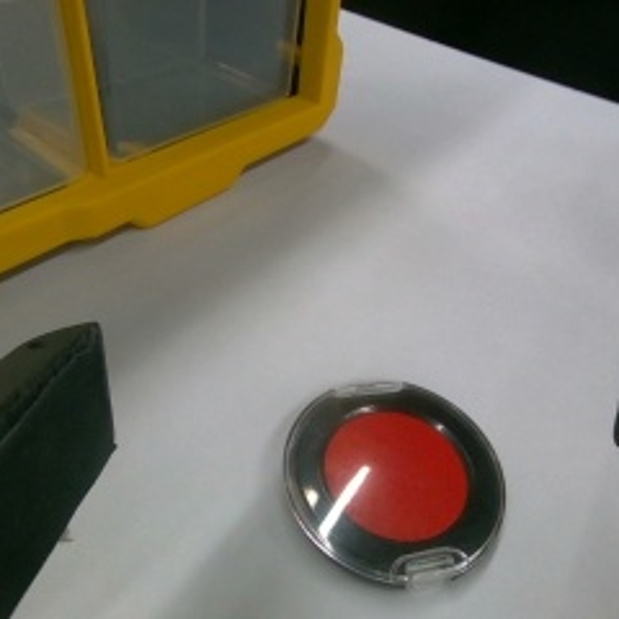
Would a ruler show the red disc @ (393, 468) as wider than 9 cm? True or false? false
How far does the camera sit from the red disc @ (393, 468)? The depth is 157 mm.
